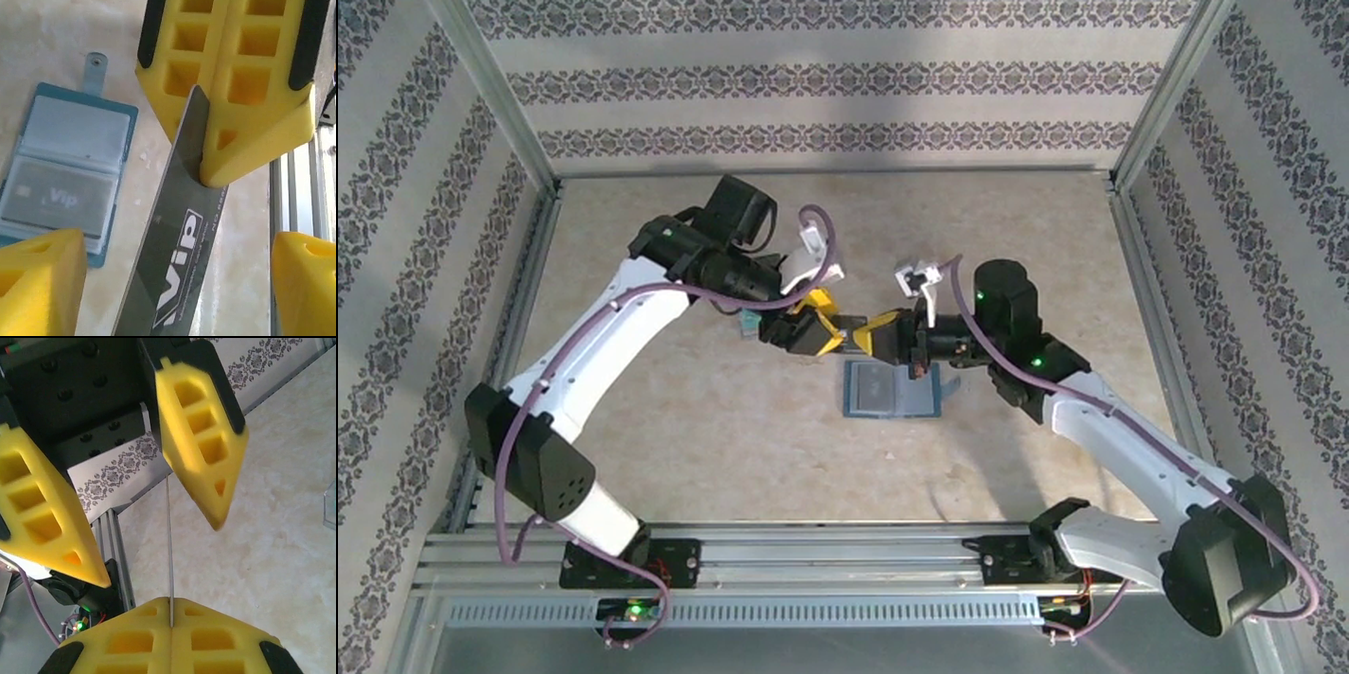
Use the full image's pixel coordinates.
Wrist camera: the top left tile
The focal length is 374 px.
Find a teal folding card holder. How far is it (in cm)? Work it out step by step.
Pixel: (79, 131)
Opposite edges: (16, 144), (123, 169)
Apparent size = √((123 - 16)² + (169 - 144)²) = 110 px
Real size ≈ 10.1 cm
Depth = focal length × real size / apparent size = 374 × 10.1 / 110 = 34.3 cm
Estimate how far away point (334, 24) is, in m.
0.106
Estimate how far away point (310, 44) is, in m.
0.091
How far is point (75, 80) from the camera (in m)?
0.397
